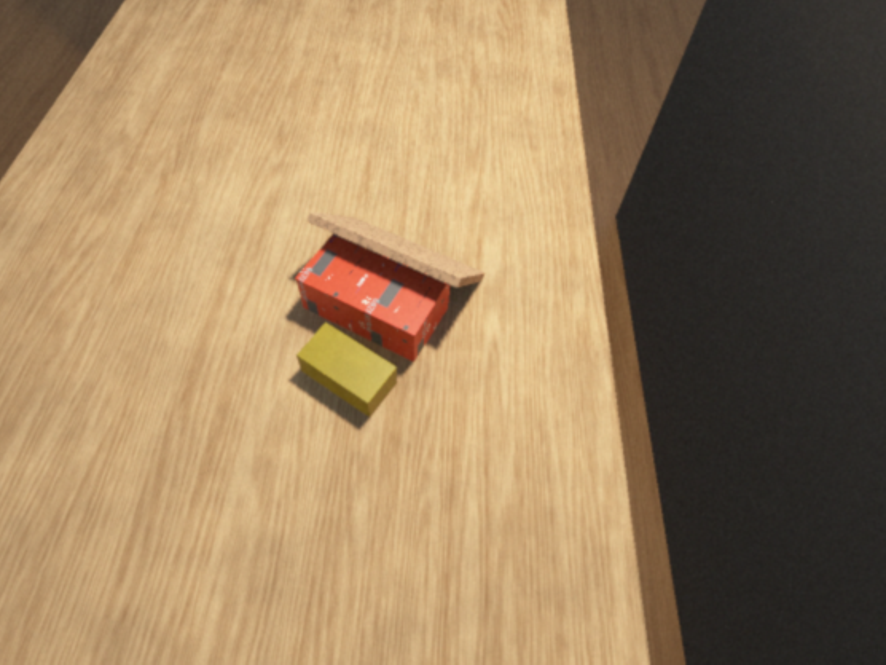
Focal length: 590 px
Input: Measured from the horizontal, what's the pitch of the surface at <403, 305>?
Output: 0°
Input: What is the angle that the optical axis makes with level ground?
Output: 59°
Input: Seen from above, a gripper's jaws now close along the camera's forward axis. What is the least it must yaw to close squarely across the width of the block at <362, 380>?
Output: 33°
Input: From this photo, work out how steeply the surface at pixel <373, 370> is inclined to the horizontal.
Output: 0°
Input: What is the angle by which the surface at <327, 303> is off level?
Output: 89°
